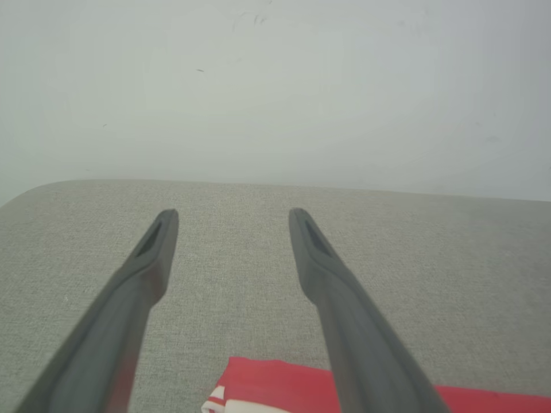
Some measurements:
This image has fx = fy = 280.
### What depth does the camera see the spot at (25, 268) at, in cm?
27.1 cm or so.

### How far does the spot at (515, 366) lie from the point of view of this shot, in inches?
Looks like 9.9 in.

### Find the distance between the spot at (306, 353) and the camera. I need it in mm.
238 mm from the camera.

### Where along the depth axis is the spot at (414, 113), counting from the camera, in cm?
Around 61.5 cm.

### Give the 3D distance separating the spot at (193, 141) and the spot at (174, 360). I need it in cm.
Just about 48.3 cm.

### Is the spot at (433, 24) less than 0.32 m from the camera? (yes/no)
No.

